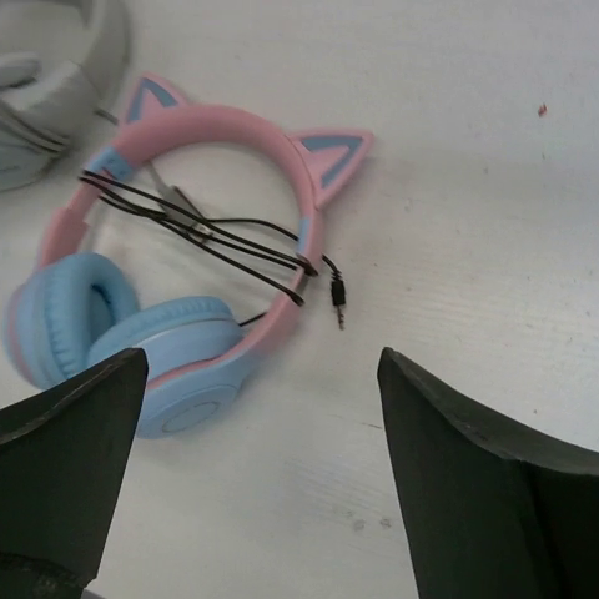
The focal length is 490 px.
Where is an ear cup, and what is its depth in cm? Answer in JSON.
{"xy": [80, 296], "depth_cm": 27.2}
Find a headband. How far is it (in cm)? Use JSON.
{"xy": [320, 159], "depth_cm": 27.6}
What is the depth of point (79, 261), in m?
0.282
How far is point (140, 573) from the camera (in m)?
0.309
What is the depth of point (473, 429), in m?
0.087
